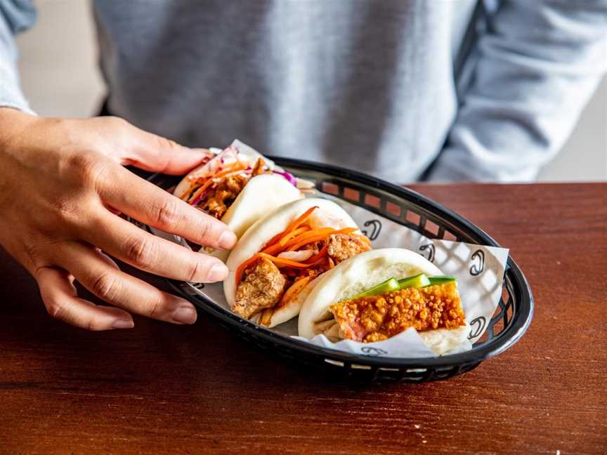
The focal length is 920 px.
Q: 30 cm — is the point at (445, 334) closer than that to the camera?
A: no
Q: In three-dimensional space, how far apart are the bao bun located at (367, 279) and the point at (375, 262)? Report lengths in cm.
A: ~1.0 cm
Q: How far does the camera sit from the point at (256, 381)? Report lengths in cm.
A: ~51.2 cm
